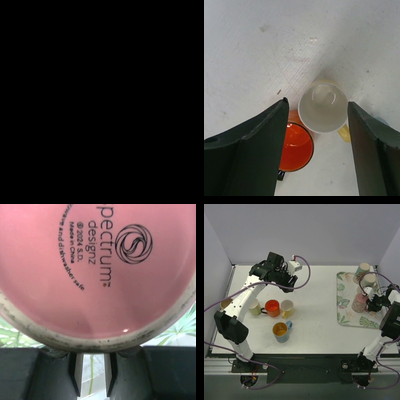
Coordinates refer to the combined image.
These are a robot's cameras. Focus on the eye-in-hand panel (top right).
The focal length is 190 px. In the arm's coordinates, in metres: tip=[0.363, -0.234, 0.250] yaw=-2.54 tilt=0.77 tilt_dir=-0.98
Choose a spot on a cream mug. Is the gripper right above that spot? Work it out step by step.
Cream mug: pixel (323, 108)
Going straight down, the gripper lands at: (319, 84)
Gap right in the image ~ 0.006 m
Gap up in the image ~ -0.062 m
Image right, in the arm's axes = (cos(yaw), sin(yaw)) = (cos(-2.54), sin(-2.54)) = (-0.824, -0.566)
Image up, in the arm's axes = (-sin(yaw), cos(yaw)) = (0.566, -0.824)
Move = gap right * image right + gap up * image up = 0.006 * (-0.824, -0.566) + (-0.062) * (0.566, -0.824) = (-0.040, 0.048) m
New position = tip + move = (0.363, -0.234) + (-0.040, 0.048) = (0.323, -0.186) m
Length of the move = sqrt((-0.040)**2 + 0.048**2) = 0.062 m
Lined up (within 0.02 m)? 0.062 >= 0.02, so no
